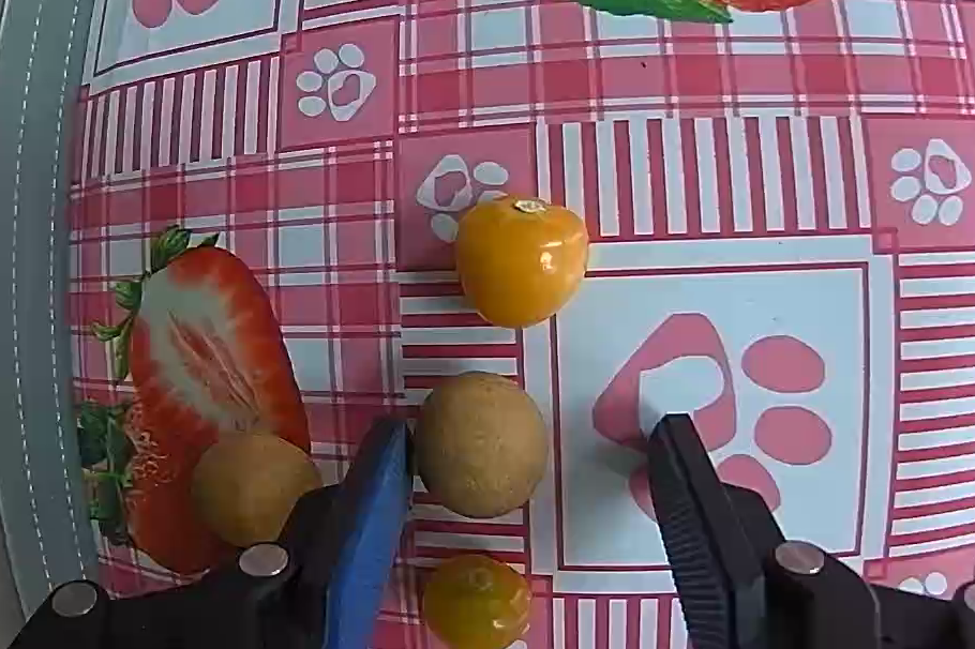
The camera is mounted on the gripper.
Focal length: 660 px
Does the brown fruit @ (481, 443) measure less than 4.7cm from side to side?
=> yep
